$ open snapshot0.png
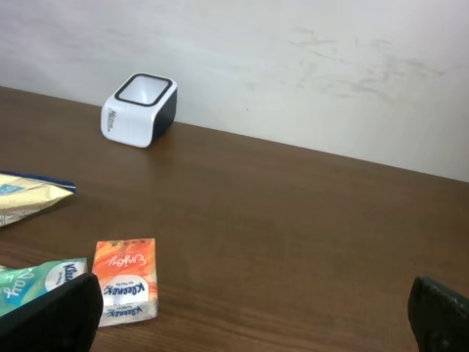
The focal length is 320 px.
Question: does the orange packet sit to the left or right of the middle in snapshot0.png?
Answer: left

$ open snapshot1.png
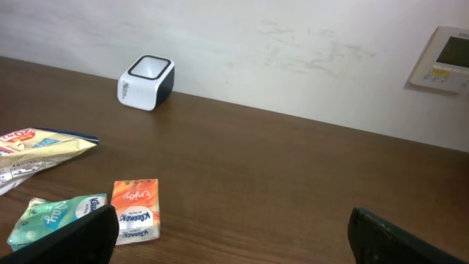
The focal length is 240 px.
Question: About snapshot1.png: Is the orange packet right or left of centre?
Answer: left

